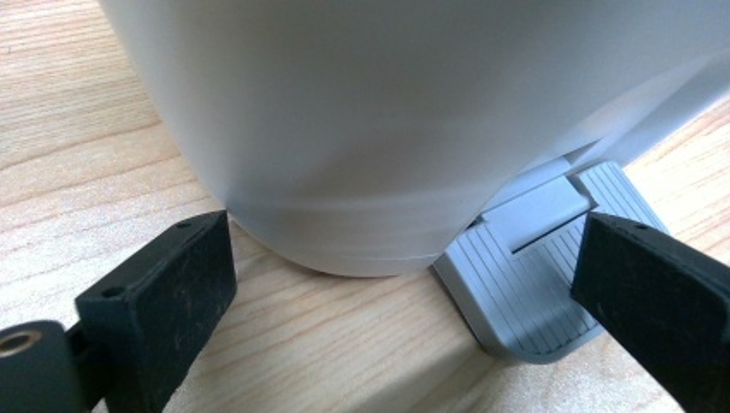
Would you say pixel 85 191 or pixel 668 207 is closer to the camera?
pixel 85 191

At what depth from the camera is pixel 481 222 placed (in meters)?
0.096

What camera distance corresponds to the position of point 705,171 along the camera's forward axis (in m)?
0.150

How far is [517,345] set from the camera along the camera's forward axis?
8.6 cm

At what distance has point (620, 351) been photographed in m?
0.107

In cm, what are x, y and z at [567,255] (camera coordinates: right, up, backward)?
(5.2, -1.3, -9.6)

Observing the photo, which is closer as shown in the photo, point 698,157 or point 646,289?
point 646,289

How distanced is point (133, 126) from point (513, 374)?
0.450 ft

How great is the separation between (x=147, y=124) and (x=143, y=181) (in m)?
0.022

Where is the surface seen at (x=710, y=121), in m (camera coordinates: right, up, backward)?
(0.155, 0.038, -0.166)

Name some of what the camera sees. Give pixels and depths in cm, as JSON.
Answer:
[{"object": "grey ribbed pedal", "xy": [536, 277], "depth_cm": 9.3}]

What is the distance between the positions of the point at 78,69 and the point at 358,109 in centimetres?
13.2

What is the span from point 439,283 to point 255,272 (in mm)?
53

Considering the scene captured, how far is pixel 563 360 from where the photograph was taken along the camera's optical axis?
103 mm

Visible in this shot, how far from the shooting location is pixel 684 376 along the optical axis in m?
0.064

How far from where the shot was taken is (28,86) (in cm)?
12.2

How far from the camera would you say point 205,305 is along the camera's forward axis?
0.245 ft

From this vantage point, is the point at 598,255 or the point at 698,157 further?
the point at 698,157
